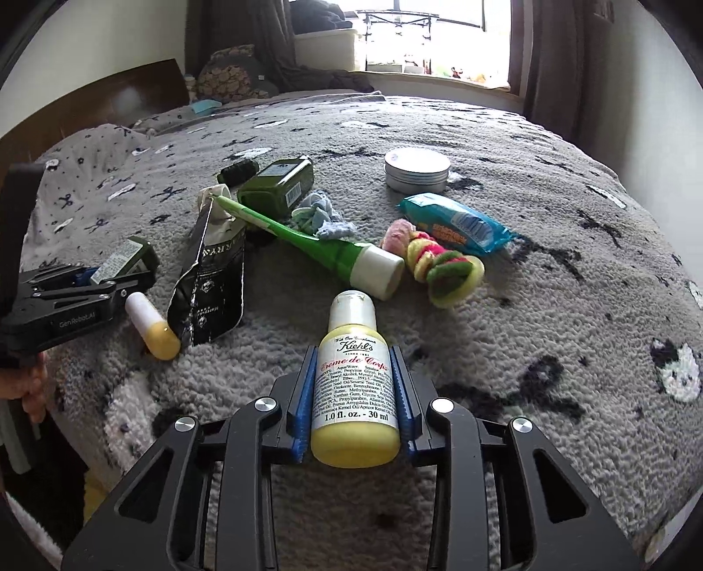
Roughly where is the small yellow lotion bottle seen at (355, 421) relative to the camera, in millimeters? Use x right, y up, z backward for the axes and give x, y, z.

(1, -40, -74)

